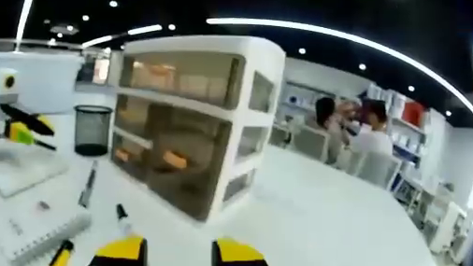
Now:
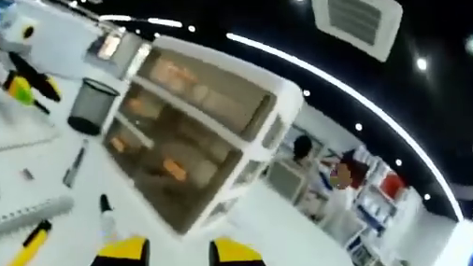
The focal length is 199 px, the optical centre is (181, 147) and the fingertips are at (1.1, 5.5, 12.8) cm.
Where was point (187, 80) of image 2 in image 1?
[164, 73]
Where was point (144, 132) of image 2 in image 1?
[141, 136]
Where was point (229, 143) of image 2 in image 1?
[216, 117]
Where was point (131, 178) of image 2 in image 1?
[144, 183]
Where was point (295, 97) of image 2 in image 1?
[273, 52]
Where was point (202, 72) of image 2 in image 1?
[174, 61]
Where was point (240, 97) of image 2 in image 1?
[213, 70]
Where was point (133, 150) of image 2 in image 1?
[137, 156]
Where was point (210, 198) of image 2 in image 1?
[216, 178]
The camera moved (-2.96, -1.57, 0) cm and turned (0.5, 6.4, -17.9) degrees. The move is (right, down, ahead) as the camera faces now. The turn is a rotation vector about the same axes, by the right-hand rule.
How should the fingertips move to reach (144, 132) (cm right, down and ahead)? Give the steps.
Match in image 1: (141, 136)
Lens distortion: small
Corrected for the turn = (141, 136) rotated by (-0.5, -6.4, 17.9) degrees = (123, 122)
Disparity in x = 123 − 144 = -21 px
Pixels from centre = 123 − 181 = -58 px
Depth = (focal length × move right − pixels from centre × move ahead) ÷ disparity = (199 × (-2.96) − (-58) × 0) ÷ (-21) = (-589.04 − 0) ÷ (-21) = -589.04 ÷ (-21) = 28.0 cm
Right of the camera ≈ -5.4 cm
Down from the camera ≈ -2.3 cm
From the fingertips = (right, down, depth) − fingertips = (-5.4, -2.3, 28.0) − (1.1, 5.5, 12.8) = (-6.5, -7.8, 15.2) cm
Would closing now pinch that exact spot? no
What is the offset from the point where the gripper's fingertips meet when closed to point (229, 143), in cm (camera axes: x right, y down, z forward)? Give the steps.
Match in image 1: (216, 117)
Lens distortion: small
Corrected for the turn = (216, 117) rotated by (-0.5, -6.4, 17.9) degrees = (201, 128)
Disparity in x = 201 − 229 = -28 px
Pixels from centre = 201 − 181 = 20 px
Depth = (focal length × move right − pixels from centre × move ahead) ÷ disparity = (199 × (-2.96) − 20 × 0) ÷ (-28) = (-589.04 − 0) ÷ (-28) = -589.04 ÷ (-28) = 21.0 cm
Right of the camera = (x − centre x) × depth ÷ focal length = (229 − 181) × 21.0 ÷ 199 = 5.1 cm
Down from the camera = (y − centre y) × depth ÷ focal length = (143 − 147) × 21.0 ÷ 199 = -0.4 cm
From the fingertips = (right, down, depth) − fingertips = (5.1, -0.4, 21.0) − (1.1, 5.5, 12.8) = (4.0, -5.9, 8.2) cm
Would closing now pinch that exact spot? no
